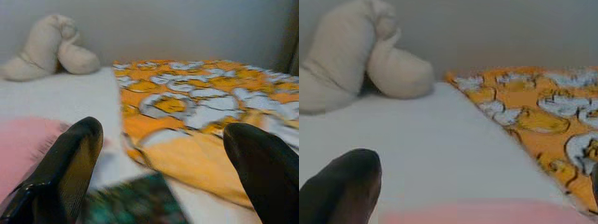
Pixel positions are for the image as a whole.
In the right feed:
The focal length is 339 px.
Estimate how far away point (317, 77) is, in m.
0.959
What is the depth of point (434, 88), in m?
1.157
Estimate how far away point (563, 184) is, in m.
0.590
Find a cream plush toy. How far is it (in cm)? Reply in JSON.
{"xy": [345, 58], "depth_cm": 97.5}
